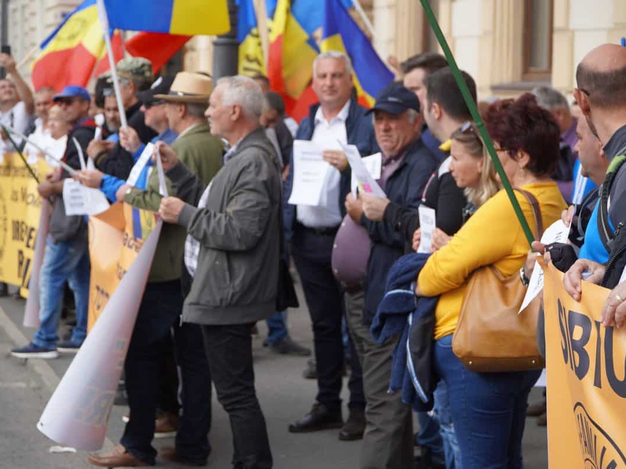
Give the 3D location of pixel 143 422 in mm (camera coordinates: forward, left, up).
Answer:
(5884, 864, -959)

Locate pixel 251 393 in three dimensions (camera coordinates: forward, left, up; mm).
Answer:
(5368, 286, -740)

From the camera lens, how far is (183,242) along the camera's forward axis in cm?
596

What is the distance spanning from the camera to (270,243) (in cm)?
540

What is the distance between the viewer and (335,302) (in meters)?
6.89

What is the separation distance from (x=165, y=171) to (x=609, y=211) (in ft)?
10.2

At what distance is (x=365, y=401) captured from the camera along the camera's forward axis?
6.55 metres

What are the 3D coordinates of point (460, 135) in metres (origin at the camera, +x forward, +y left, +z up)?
(4.50, -0.57, 0.39)

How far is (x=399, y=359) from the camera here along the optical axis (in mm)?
4520

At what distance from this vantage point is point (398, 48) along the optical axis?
14883 mm

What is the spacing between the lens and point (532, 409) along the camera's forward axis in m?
7.01

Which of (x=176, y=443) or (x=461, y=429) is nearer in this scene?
(x=461, y=429)

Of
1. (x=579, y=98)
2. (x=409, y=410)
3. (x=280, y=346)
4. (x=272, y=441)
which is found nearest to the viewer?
(x=579, y=98)

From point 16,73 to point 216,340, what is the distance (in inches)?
265

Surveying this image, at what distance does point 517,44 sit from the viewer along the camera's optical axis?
41.0 ft

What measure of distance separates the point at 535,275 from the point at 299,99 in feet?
21.3

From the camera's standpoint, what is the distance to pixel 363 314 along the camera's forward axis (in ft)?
18.1

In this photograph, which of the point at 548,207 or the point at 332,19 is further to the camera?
the point at 332,19

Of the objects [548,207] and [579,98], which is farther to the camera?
[548,207]

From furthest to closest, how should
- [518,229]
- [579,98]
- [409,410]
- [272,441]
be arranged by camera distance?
[272,441] → [409,410] → [518,229] → [579,98]

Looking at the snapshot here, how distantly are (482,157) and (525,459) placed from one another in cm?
222

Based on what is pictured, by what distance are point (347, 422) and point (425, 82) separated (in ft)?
7.36

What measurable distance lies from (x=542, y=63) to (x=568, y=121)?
4724mm
